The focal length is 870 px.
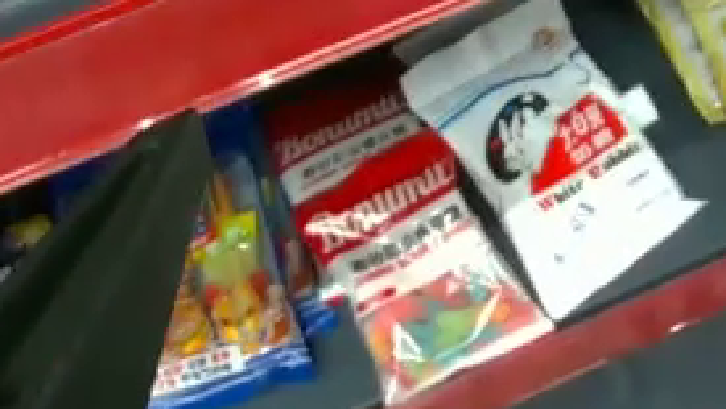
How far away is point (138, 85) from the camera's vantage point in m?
0.259

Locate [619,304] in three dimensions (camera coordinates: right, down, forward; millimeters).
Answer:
(181, 72, 596)

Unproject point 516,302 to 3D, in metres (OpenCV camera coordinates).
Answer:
(0.108, 0.069, 0.602)

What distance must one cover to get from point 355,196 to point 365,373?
126 mm

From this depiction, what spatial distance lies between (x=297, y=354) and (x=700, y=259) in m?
0.292

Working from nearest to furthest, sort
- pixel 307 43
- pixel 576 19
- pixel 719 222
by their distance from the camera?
pixel 307 43 → pixel 719 222 → pixel 576 19

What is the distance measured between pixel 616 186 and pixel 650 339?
0.117 m

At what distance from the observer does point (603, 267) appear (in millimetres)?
598

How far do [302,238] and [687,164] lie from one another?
0.960 ft

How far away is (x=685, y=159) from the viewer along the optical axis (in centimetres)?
63.2

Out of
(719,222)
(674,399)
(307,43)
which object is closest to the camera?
(307,43)

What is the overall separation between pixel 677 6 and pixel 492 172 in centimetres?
22.1

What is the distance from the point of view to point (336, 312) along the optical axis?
0.635 metres

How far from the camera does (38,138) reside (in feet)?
0.862

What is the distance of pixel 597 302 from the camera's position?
0.598 meters

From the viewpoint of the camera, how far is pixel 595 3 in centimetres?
71.6

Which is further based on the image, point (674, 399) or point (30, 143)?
point (674, 399)

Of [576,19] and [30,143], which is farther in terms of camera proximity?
[576,19]

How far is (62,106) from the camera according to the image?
0.259m

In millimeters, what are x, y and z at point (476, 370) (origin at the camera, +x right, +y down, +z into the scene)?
(80, 116, 600)

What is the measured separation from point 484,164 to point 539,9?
5.35 inches

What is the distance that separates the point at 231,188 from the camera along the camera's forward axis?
673mm

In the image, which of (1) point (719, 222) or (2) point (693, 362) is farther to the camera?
(2) point (693, 362)
